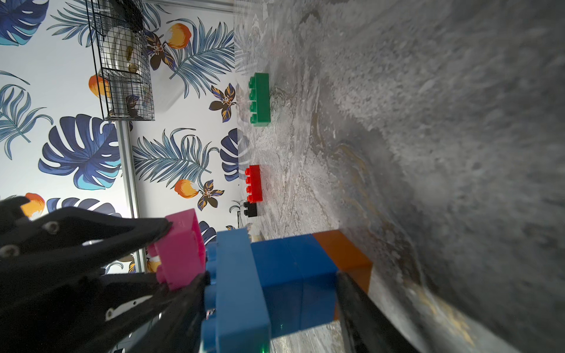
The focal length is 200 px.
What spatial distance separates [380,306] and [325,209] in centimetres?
6.2

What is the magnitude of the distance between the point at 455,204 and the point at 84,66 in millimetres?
925

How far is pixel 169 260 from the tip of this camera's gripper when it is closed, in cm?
7.0

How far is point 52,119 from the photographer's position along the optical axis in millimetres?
625

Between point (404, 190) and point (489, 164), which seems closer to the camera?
point (489, 164)

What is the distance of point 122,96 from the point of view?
621mm

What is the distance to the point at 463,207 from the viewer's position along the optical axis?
61 millimetres

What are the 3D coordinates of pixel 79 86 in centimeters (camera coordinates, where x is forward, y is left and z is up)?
(62.9, 62.3, 25.7)

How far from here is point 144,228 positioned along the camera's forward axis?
4.69 inches

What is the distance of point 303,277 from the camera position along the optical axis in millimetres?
91

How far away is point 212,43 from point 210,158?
14.97 inches

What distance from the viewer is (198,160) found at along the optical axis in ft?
2.496

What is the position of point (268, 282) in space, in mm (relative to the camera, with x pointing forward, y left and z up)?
(88, 2, -46)

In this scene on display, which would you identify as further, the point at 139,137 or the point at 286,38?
the point at 139,137

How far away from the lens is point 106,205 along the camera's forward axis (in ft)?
2.300

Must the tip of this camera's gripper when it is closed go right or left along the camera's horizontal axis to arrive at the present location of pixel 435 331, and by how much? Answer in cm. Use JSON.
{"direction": "right", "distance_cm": 5.8}

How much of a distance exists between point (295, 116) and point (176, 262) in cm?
14.8

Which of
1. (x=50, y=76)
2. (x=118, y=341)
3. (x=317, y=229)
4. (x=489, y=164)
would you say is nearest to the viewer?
(x=489, y=164)

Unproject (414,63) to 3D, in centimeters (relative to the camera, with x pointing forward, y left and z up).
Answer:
(7.4, -5.3, 3.8)

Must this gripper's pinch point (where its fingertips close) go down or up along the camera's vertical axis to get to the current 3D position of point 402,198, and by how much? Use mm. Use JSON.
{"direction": "up", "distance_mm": 41}

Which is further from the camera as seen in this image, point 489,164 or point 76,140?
point 76,140

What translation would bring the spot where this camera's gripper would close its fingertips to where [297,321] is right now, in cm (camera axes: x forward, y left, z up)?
(0.4, -1.1, -1.9)

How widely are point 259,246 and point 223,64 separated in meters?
0.756

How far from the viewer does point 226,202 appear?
2.687 ft

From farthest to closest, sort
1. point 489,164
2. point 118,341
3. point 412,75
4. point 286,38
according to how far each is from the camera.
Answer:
point 286,38
point 118,341
point 412,75
point 489,164

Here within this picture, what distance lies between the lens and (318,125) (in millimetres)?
149

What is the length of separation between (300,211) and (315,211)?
3.3 centimetres
